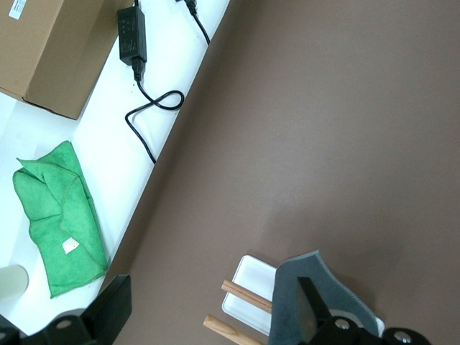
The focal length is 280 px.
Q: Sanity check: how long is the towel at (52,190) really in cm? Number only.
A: 27.8
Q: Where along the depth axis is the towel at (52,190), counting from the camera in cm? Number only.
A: 55.3
